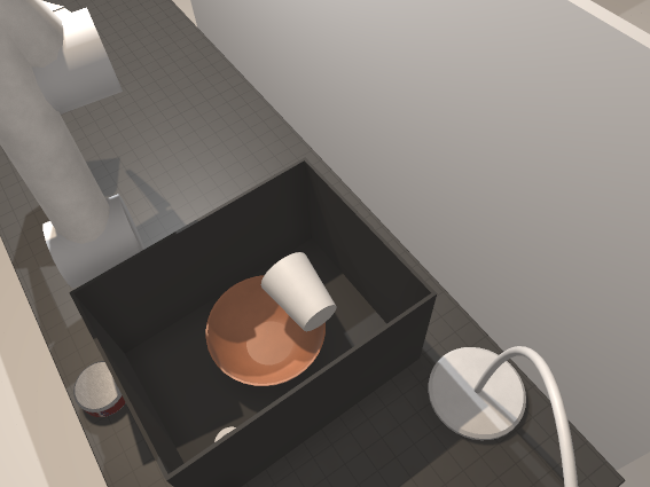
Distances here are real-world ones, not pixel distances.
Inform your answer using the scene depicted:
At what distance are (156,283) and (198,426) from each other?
0.233 meters

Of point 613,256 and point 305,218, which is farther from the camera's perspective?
point 305,218

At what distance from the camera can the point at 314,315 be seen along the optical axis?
84.5 cm

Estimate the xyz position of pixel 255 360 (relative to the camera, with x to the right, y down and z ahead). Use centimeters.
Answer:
(-11.5, 19.3, 93.6)

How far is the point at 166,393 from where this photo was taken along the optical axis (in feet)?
2.997

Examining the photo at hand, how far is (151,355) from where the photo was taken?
3.117 feet

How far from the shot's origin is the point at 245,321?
0.969m

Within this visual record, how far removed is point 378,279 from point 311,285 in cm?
10.8

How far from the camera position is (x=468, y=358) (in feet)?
3.009

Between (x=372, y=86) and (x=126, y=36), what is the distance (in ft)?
2.186

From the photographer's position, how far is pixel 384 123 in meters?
1.273

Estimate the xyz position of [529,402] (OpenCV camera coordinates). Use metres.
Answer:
(0.309, 0.243, 0.894)

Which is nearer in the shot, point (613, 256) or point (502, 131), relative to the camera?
point (613, 256)

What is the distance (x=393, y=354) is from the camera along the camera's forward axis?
832 millimetres

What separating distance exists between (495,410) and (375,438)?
18.3 cm

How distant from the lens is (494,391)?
88.7 centimetres
